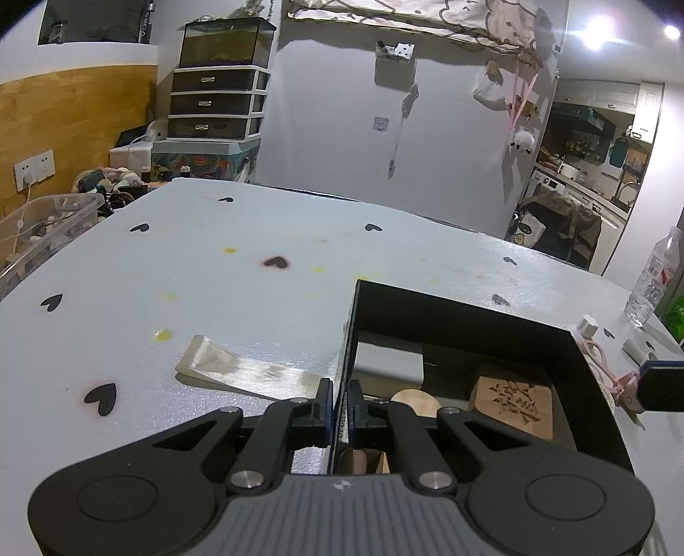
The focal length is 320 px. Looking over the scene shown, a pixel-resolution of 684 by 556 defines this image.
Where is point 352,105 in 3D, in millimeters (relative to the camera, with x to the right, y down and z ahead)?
(43, -797, 1047)

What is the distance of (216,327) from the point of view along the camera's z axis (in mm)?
260

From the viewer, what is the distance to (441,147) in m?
1.102

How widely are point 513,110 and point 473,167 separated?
31.8cm

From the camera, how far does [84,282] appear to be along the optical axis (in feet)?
0.875

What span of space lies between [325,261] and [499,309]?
228 millimetres

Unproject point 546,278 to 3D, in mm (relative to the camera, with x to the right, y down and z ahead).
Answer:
(371, -62, 492)

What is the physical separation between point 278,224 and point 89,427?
363 mm

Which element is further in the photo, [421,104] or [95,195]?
[421,104]

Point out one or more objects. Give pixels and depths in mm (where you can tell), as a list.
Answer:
- pale heart-print cover (256, 265): 347 mm
- washing machine (551, 181): 2316 mm
- glass tank (226, 43)

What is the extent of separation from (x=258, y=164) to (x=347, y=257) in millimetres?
1036

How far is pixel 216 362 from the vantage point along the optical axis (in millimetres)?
221

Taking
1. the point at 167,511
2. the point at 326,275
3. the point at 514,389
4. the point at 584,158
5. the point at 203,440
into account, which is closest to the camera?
the point at 167,511

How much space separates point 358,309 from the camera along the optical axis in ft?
0.781

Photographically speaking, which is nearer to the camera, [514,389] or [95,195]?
[514,389]

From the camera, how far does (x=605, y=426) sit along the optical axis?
0.160 meters

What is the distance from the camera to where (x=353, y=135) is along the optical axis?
111.8 centimetres

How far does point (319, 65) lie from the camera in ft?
3.120
